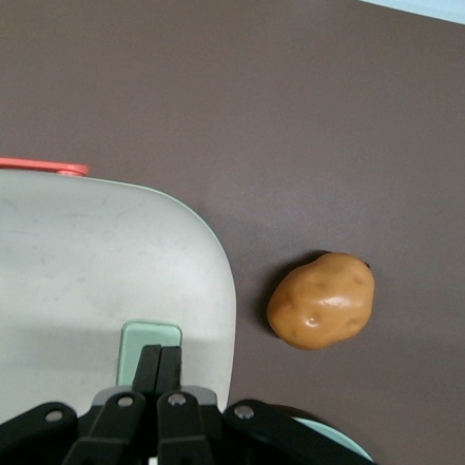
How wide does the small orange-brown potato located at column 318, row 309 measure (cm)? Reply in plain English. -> To grasp the small orange-brown potato located at column 318, row 309, the gripper must open about 8.8 centimeters.
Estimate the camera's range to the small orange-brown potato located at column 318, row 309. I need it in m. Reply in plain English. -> Along the camera's viewing axis, the small orange-brown potato located at column 318, row 309 is 0.308 meters out.
